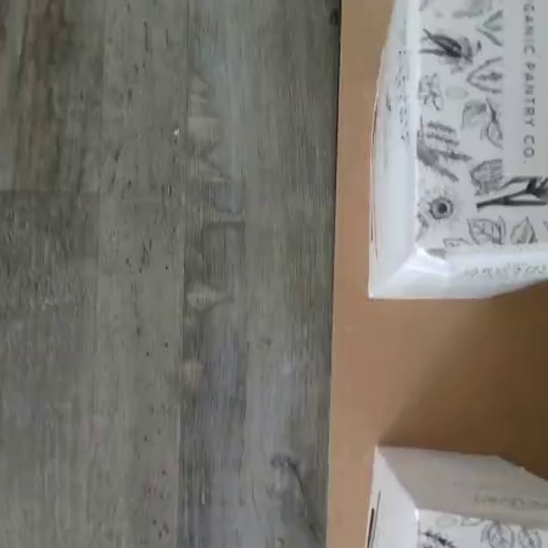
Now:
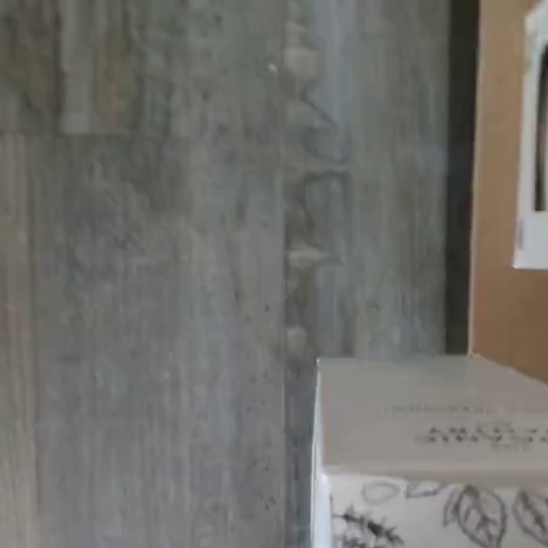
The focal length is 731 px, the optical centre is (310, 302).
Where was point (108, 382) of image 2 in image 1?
[16, 412]
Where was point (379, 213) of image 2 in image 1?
[269, 258]
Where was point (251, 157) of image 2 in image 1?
[154, 209]
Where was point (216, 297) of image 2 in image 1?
[118, 333]
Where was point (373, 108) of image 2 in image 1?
[264, 167]
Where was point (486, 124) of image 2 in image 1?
[341, 171]
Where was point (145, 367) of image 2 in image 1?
[50, 398]
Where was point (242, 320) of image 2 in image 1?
[142, 355]
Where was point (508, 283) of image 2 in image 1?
[366, 312]
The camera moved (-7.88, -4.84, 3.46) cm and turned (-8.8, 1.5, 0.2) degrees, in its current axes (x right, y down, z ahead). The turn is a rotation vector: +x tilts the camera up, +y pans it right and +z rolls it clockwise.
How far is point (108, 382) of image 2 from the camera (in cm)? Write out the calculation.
Same point in image 1: (16, 412)
Lens distortion: small
With the camera's turn undone = (16, 412) rotated by (8.8, -1.5, -0.2) degrees = (-3, 301)
Parallax in x = -3 - 108 = -111 px
Pixels from centre = -3 - 310 = -313 px
Depth = (focal length * move right - pixels from centre * move ahead) / parallax = (731 * (-7.88) - (-313) * 3.46) / (-111) = (-5760.28 - (-1082.98)) / (-111) = -4677.3 / (-111) = 42.1 cm
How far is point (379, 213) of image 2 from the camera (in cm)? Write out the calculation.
Same point in image 1: (269, 258)
Lens distortion: small
With the camera's turn undone = (269, 258) rotated by (8.8, -1.5, -0.2) degrees = (248, 143)
Parallax in x = 248 - 379 = -131 px
Pixels from centre = 248 - 310 = -62 px
Depth = (focal length * move right - pixels from centre * move ahead) / parallax = (731 * (-7.88) - (-62) * 3.46) / (-131) = (-5760.28 - (-214.52)) / (-131) = -5545.76 / (-131) = 42.3 cm
